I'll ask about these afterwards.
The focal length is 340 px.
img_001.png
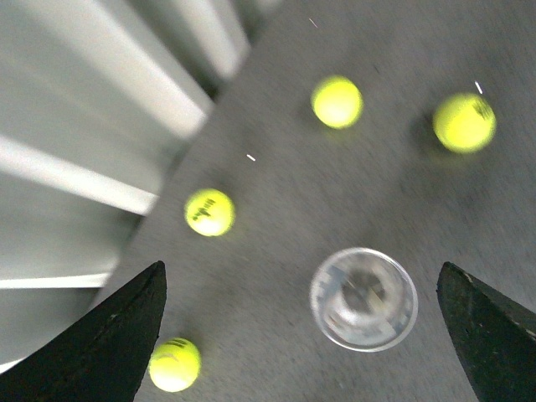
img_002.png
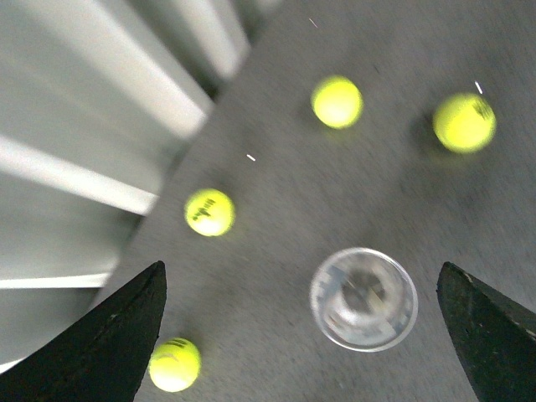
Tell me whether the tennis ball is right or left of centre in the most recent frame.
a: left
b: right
b
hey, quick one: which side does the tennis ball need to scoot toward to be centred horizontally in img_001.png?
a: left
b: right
a
